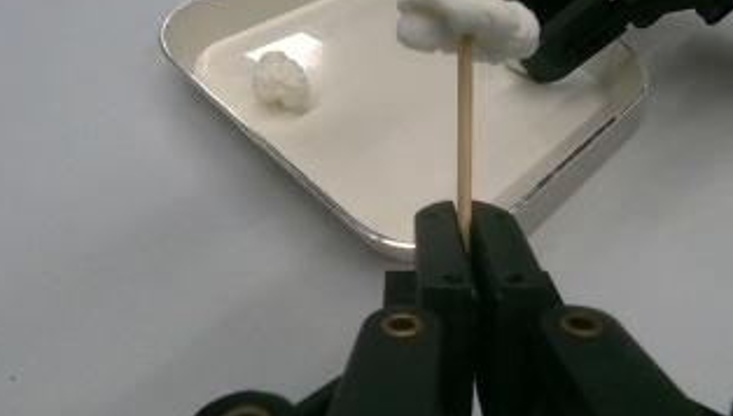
In terms of depth, which comes first from the camera: the point at (227, 153) or the point at (5, 22)? point at (227, 153)
Which is the more distant of the point at (61, 150) and the point at (598, 106)? point at (598, 106)
Next, the distance between the tray at (183, 26) and the point at (61, 150). In cm, please. 6.3
If I drew a straight line from the point at (204, 202) to the point at (227, 153), how long would it be, in cm? 2.2
In this photo, does the point at (573, 342) lie less than 9.6 cm from the point the shot was taken from? yes
Who's farther from the camera here, the point at (204, 202) or the tray at (183, 26)? tray at (183, 26)
Report the depth value at the point at (262, 82). In cm, please. 18.2
